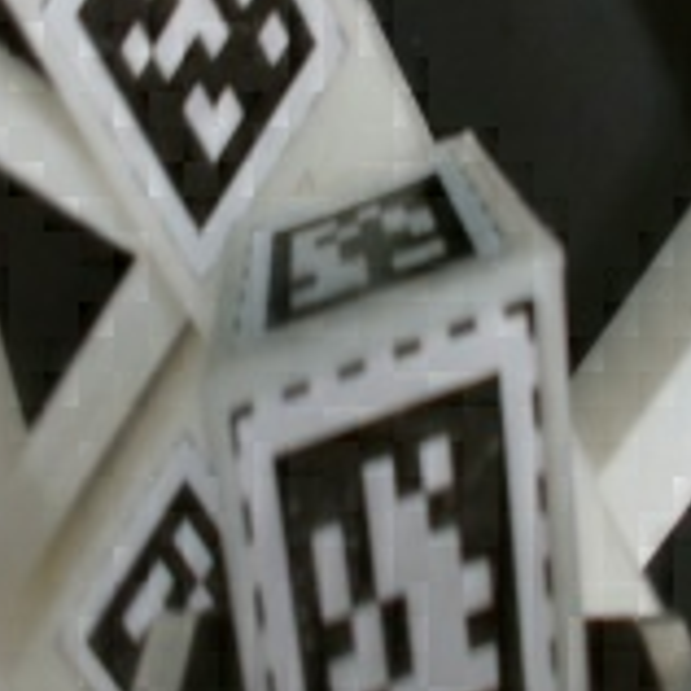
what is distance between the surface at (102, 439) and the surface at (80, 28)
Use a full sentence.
The surface at (102, 439) and the surface at (80, 28) sit about 38 millimetres from each other.
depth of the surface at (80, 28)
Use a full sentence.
From the viewpoint of this photo, the surface at (80, 28) is 88 millimetres away.
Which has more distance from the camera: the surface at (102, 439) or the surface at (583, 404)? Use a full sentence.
Of the surface at (583, 404) and the surface at (102, 439), the more distant from the viewpoint is the surface at (583, 404).
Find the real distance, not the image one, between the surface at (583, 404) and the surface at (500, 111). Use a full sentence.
Measured point to point, the surface at (583, 404) and the surface at (500, 111) are 50 millimetres apart.
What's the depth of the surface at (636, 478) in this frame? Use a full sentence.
The surface at (636, 478) has a depth from the camera of 170 millimetres.
